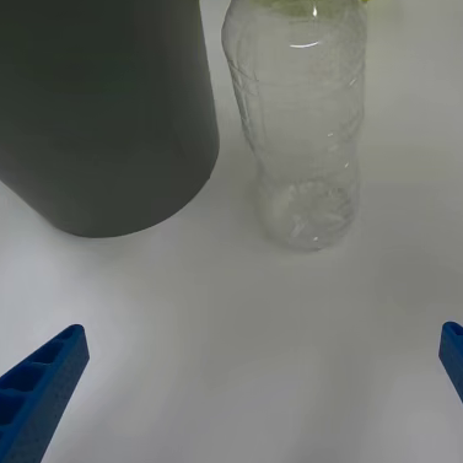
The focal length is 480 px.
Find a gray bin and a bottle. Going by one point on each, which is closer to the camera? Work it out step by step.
Gray bin: pixel (91, 76), depth ≈ 23.5 cm
Bottle: pixel (294, 43), depth ≈ 19.6 cm
Depths: 19.6 < 23.5
Closer: bottle
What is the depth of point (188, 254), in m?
0.336
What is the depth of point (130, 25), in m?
0.231
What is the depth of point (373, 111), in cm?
39.4
